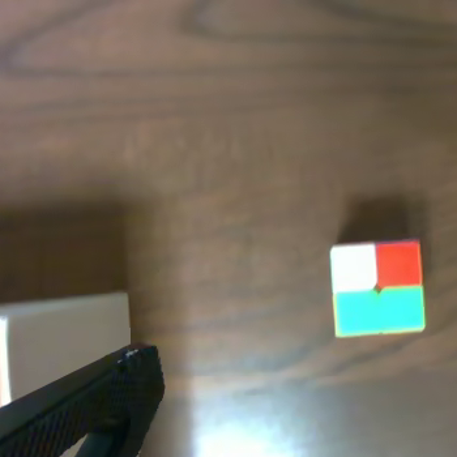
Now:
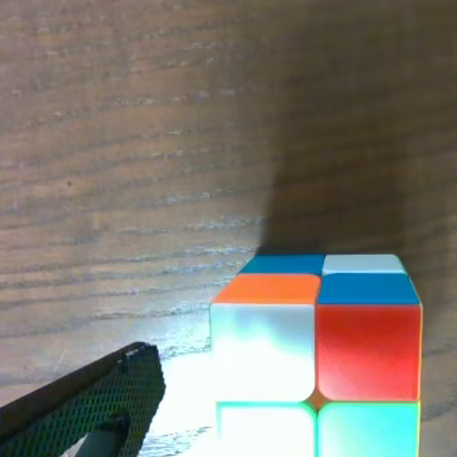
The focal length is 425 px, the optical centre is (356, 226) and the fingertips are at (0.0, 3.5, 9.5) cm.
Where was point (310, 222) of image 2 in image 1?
[362, 231]
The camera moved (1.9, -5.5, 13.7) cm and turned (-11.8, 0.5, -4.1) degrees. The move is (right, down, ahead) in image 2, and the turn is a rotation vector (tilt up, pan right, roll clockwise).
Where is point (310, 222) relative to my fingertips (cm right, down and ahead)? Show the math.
In image 1: (362, 231)
Lens distortion: small
With the camera's turn undone = (362, 231) rotated by (11.8, -0.5, 4.1) degrees = (361, 143)
Parallax in y = 143 - 222 = -79 px
Pixels from centre = 143 - 226 = -83 px
Depth = (focal length * move down - pixels from centre * move ahead) / parallax = (425 * (-5.5) - (-83) * 13.7) / (-79) = (-2337.5 - (-1137.1)) / (-79) = -1200.4 / (-79) = 15.2 cm
Right of the camera = (x - centre x) * depth / focal length = (310 - 356) * 15.2 / 425 = -1.6 cm
Down from the camera = (y - centre y) * depth / focal length = (222 - 226) * 15.2 / 425 = -0.1 cm
Offset = (right, down, depth) - fingertips = (-1.6, -0.1, 15.2) - (0.0, 3.5, 9.5) = (-1.6, -3.6, 5.7) cm
Is that point where the fingertips would close? no
